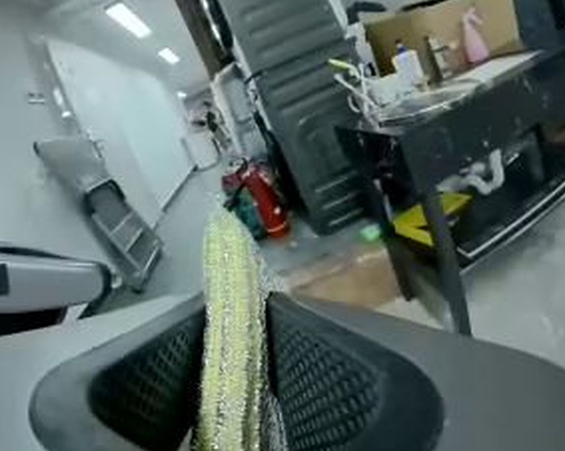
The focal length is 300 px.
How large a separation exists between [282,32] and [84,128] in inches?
73.95

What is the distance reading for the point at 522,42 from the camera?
94.5 centimetres

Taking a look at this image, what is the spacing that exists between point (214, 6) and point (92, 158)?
1484 mm

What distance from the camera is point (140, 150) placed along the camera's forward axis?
3206 mm

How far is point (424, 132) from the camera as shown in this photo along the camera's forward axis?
634 millimetres

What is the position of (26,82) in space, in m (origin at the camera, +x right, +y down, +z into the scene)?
(-1.817, -0.911, 1.521)

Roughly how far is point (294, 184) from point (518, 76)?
1023mm

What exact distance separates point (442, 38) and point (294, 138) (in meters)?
0.768

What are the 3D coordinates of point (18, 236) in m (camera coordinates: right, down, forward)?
(-1.360, 0.138, 1.273)

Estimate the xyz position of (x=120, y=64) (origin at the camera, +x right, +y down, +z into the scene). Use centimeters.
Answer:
(-215.0, -204.7, 323.3)

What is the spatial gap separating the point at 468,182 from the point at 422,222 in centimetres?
28.4

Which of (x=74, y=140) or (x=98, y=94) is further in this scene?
(x=98, y=94)

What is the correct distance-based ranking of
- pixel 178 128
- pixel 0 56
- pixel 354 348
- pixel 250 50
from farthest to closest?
pixel 178 128
pixel 0 56
pixel 250 50
pixel 354 348

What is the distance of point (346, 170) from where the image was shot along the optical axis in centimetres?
144.6

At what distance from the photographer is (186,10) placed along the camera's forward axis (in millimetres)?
2346

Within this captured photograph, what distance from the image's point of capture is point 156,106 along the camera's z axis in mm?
3783

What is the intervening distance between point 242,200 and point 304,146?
0.657 meters

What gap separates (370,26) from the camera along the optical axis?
131.9cm

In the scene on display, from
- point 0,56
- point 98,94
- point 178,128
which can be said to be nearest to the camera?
point 0,56

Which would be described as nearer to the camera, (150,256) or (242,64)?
(242,64)

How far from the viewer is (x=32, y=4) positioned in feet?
5.229

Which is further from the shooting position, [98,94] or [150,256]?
[98,94]

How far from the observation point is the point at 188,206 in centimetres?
345.3
